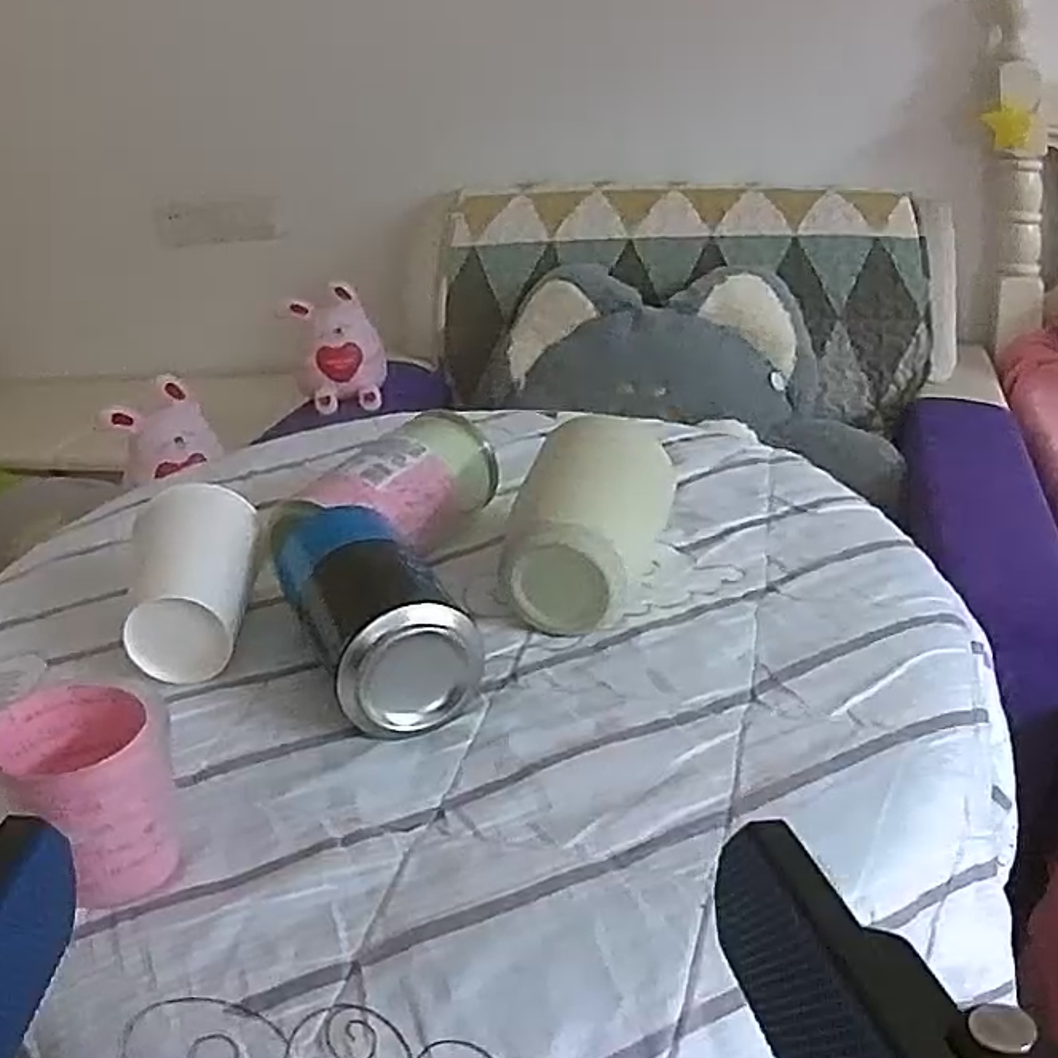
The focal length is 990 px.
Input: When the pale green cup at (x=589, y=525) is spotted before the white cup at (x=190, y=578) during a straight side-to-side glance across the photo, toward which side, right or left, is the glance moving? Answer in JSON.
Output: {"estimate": "left"}
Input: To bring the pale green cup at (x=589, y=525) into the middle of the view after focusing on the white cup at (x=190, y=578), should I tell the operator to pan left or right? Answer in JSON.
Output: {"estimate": "right"}
